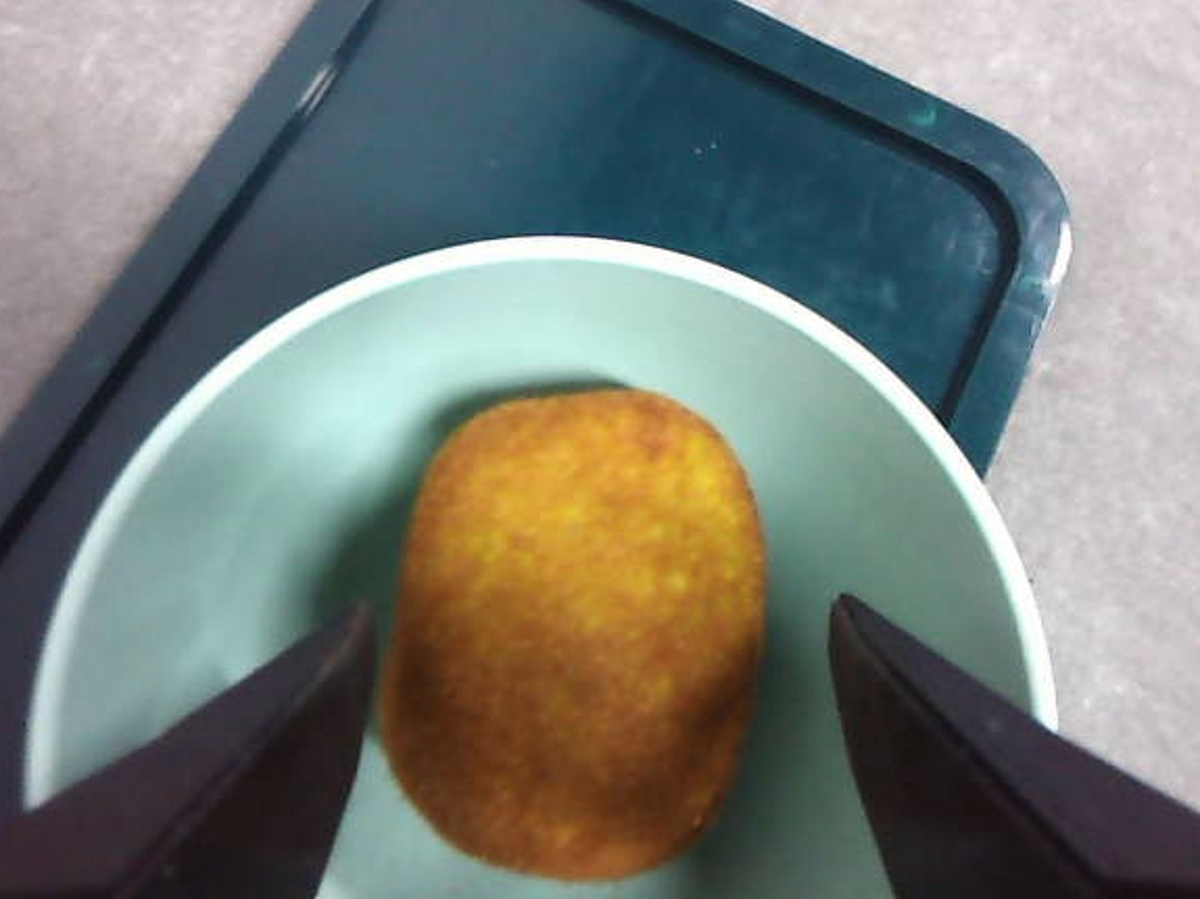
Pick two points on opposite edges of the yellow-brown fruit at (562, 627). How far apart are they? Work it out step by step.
Real span ≈ 5.5 cm
Opposite edges: (397, 600), (759, 660)
Span in pixels = √((759 - 397)² + (660 - 600)²) = 367 px
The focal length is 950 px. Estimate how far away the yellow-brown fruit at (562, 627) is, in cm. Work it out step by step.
Depth = focal length × real span / span in pixels = 950 × 5.5 / 367 = 14.2 cm
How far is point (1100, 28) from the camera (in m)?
0.221
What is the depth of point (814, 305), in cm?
19.3
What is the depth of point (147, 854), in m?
0.073
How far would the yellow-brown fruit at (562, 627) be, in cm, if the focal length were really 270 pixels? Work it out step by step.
Depth = focal length × real span / span in pixels = 270 × 5.5 / 367 = 4.0 cm
